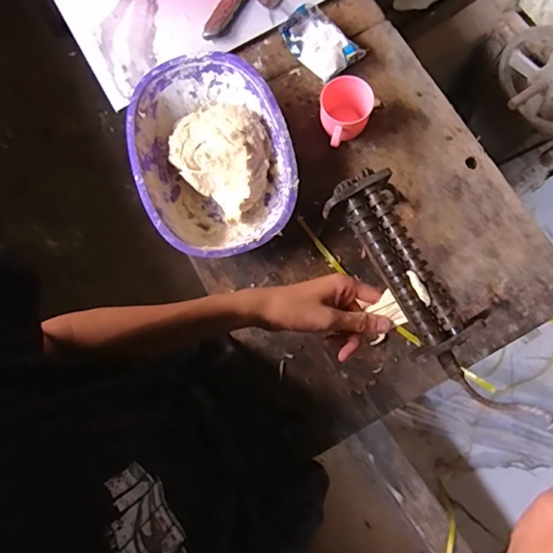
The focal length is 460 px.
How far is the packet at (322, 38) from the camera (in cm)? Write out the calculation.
Edges: (288, 17), (346, 68)
Physical span ≈ 12.2 cm
Apparent span = sqrt((346 - 288)^2 + (68 - 17)^2) = 77 px
Distance = focal length * physical span / apparent span = 460 * 12.2 / 77 = 72.9 cm
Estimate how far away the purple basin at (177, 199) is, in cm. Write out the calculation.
Edges: (211, 52), (211, 257)
Physical span ≈ 30.0 cm
Apparent span = 257 - 52 = 205 px
Distance = focal length * physical span / apparent span = 460 * 30.0 / 205 = 67.3 cm
